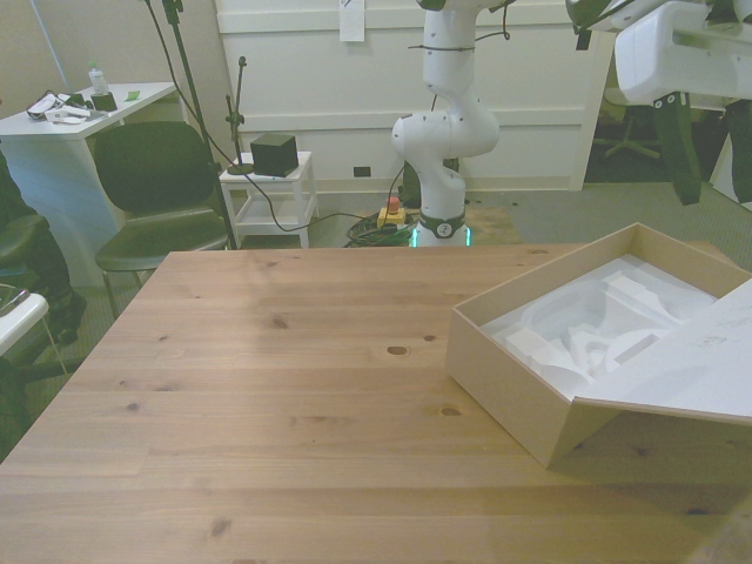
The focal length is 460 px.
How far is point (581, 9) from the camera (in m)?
0.530
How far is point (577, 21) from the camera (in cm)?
55.1
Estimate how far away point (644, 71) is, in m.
0.406
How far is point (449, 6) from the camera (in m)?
0.844
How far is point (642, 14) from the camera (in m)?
0.423
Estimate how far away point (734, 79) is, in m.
0.440
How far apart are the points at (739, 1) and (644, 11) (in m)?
0.087
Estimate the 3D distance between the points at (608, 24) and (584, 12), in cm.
3.0
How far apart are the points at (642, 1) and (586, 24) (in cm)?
13.4
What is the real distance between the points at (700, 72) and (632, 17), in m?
0.080
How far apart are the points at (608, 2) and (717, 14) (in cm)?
11.7
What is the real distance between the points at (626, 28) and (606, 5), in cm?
10.4
